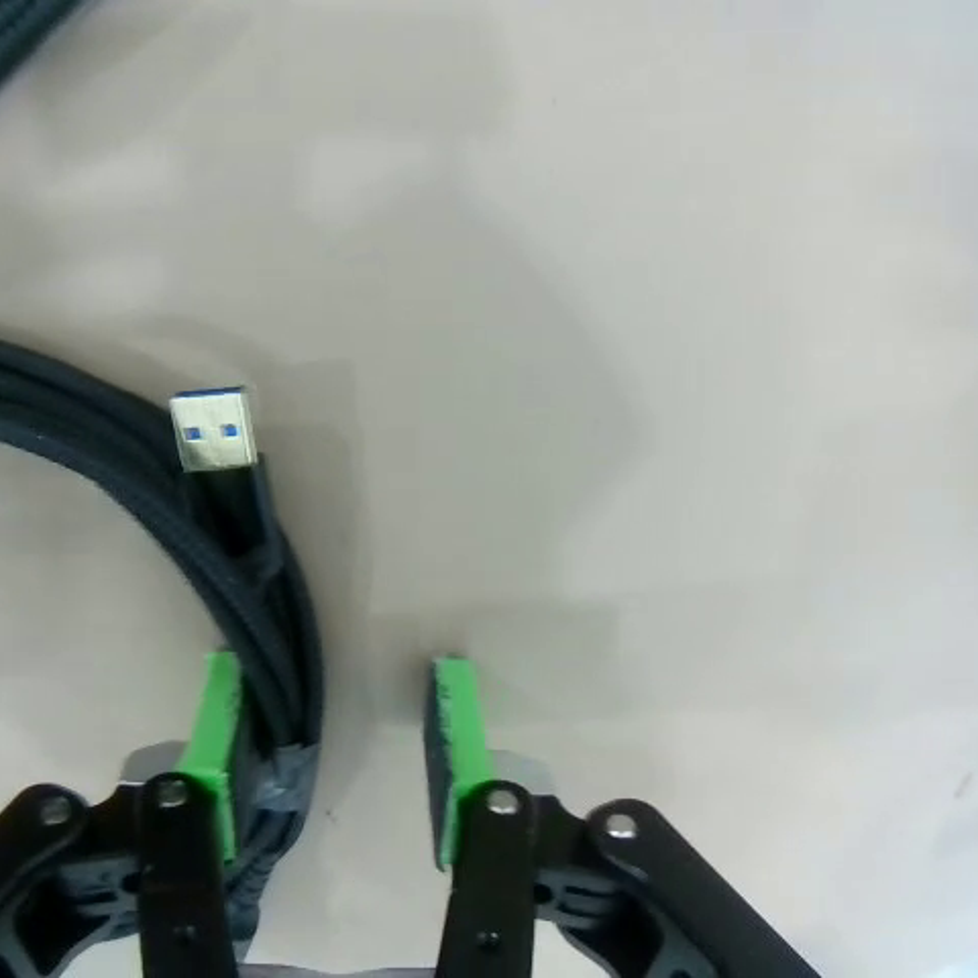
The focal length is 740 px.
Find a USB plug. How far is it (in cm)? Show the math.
Pixel: (212, 418)
Edge pixels: (206, 390), (220, 469)
Apparent size = √((220 − 206)² + (469 − 390)²) = 80 px
Physical size ≈ 1.4 cm
Distance from the camera = focal length × physical size ÷ apparent size = 740 × 1.4 ÷ 80 = 12.9 cm
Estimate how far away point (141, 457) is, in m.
0.123
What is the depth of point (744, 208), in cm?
12.4
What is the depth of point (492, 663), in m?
0.157
